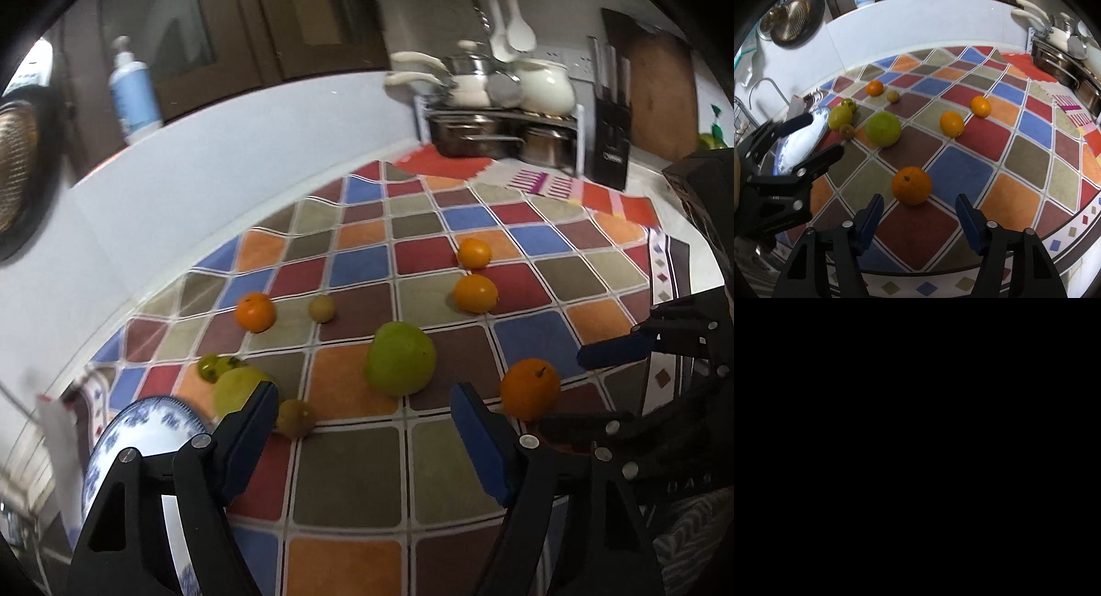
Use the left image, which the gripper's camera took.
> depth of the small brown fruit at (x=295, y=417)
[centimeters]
17.3 cm
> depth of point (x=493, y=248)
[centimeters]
29.8 cm
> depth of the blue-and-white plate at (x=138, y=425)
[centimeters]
20.2 cm
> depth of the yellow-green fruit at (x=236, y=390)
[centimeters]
17.2 cm
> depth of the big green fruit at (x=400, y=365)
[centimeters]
16.9 cm
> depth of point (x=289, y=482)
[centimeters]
16.0 cm
